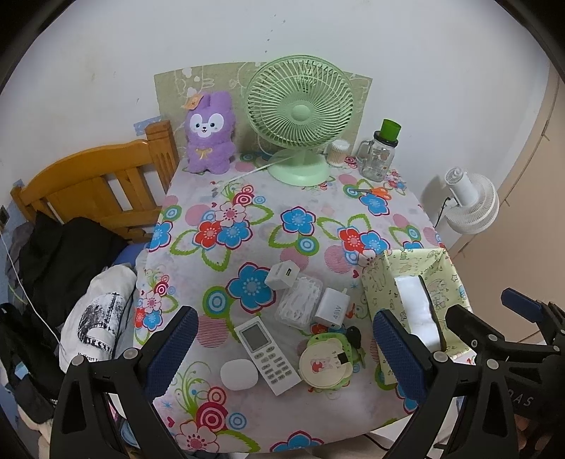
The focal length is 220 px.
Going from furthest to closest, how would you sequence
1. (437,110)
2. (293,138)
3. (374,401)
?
(437,110) > (293,138) > (374,401)

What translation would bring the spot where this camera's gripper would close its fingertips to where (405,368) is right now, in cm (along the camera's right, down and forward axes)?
(5.1, 1.7, -6.0)

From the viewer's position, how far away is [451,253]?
124.3 centimetres

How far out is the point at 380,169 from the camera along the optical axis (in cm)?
54.9

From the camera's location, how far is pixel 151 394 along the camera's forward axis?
0.182 feet

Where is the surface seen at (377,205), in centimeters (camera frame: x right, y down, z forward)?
(24.3, -10.8, 52.6)

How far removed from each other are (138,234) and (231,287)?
66.6cm

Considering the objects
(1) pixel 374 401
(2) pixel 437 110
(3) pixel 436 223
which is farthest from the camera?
(3) pixel 436 223

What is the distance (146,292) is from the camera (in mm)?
337

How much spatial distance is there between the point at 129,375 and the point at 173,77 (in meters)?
0.63

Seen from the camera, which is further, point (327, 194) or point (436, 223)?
point (436, 223)

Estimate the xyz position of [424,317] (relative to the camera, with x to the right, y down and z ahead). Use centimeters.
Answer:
(27.2, 13.7, 34.2)

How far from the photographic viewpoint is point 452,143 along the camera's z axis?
24.43 inches

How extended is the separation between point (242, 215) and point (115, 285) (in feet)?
1.40

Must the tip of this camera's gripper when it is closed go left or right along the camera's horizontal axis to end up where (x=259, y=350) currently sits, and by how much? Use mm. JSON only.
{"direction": "left", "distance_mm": 37}

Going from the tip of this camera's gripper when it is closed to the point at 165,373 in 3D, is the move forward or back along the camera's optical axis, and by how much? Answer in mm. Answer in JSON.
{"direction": "back", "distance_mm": 62}

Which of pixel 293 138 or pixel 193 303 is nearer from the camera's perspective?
pixel 193 303

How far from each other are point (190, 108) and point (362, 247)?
0.54 meters

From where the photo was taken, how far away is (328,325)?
1.084ft

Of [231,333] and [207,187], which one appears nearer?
[231,333]

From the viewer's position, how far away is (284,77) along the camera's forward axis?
0.954ft

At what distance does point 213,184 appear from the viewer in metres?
0.52

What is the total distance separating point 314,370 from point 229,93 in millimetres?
641

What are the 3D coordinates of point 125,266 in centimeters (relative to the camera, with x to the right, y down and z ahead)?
(-49.8, 6.0, 54.2)

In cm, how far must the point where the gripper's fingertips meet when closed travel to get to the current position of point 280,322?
22.3

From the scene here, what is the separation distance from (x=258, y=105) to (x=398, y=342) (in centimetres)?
41.6

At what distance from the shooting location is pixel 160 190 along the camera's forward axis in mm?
655
